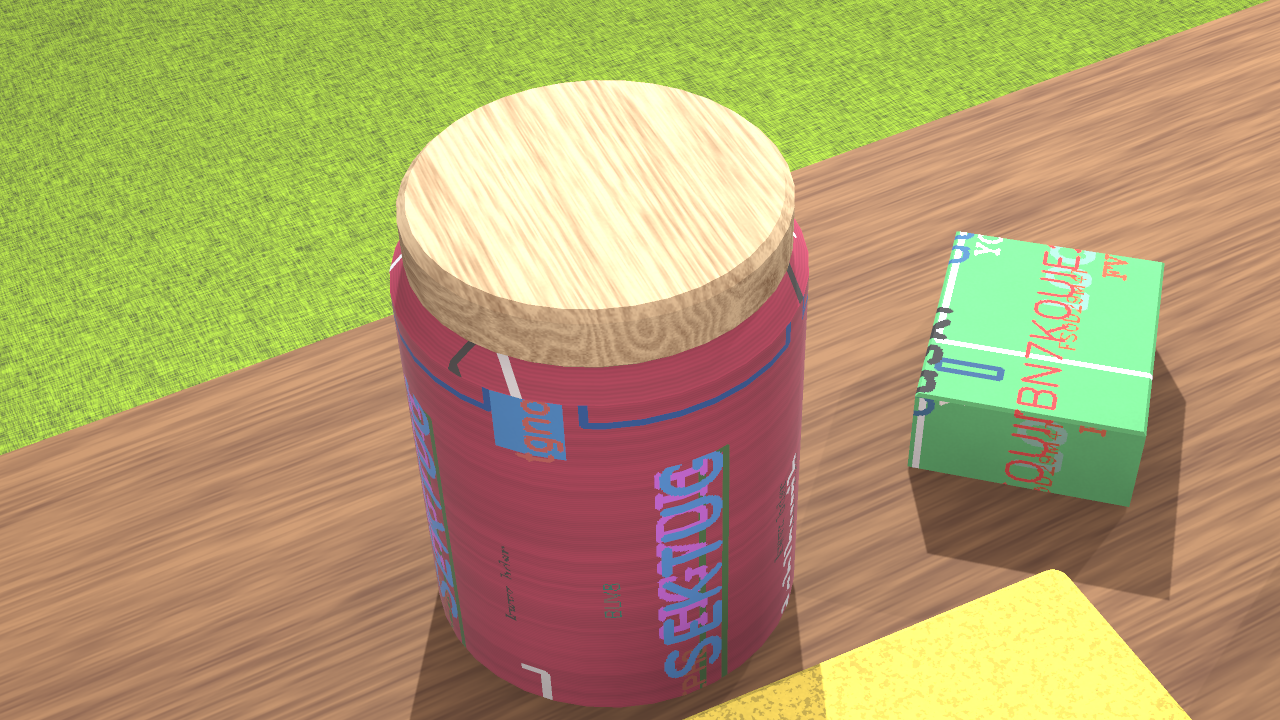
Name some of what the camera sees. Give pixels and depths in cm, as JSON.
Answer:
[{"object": "jar", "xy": [605, 385], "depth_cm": 33.6}]

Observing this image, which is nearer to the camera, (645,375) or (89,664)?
(645,375)

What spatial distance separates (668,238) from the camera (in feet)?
1.122

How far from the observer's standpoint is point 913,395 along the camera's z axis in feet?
1.591

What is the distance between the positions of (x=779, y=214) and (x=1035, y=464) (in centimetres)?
14.0

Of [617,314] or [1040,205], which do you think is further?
[1040,205]

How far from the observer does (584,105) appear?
377 mm

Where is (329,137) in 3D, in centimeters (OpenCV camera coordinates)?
(-38.4, -27.5, 213.2)

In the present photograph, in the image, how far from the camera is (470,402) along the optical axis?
347mm

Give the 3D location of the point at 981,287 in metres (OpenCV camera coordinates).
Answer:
(0.094, -0.020, 0.476)

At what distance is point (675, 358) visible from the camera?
13.33 inches

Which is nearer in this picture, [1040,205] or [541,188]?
[541,188]

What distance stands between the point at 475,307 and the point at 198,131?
1.909m

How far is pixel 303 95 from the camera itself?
2.202 m

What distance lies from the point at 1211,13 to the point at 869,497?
6.630 ft

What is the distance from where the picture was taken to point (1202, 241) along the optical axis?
0.532 meters

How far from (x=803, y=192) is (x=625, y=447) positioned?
0.230 m

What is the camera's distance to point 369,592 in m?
0.437
